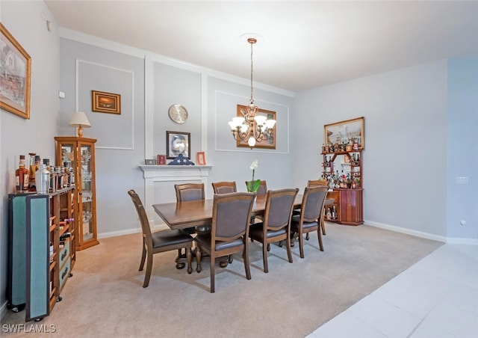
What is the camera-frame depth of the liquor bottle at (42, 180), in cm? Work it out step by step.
Edges: (42, 163), (42, 193)
True size parallel to the image plane ≈ 25.3 cm
Size in the image = 193 - 163 = 30 px
Focal length ≈ 230 px
Depth = focal length · true size / size in the image = 230 · 25.3 / 30 = 194.0 cm
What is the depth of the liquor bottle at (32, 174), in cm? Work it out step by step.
Edges: (32, 152), (32, 190)
True size parallel to the image plane ≈ 35.3 cm
Size in the image = 190 - 152 = 38 px
Depth = focal length · true size / size in the image = 230 · 35.3 / 38 = 213.7 cm
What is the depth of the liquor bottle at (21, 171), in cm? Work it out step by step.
Edges: (22, 154), (22, 191)
True size parallel to the image plane ≈ 31.6 cm
Size in the image = 191 - 154 = 37 px
Depth = focal length · true size / size in the image = 230 · 31.6 / 37 = 196.4 cm
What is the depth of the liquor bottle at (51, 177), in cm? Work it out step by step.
Edges: (47, 158), (54, 191)
True size parallel to the image plane ≈ 31.8 cm
Size in the image = √((54 - 47)² + (191 - 158)²) = 34 px
Depth = focal length · true size / size in the image = 230 · 31.8 / 34 = 215.1 cm
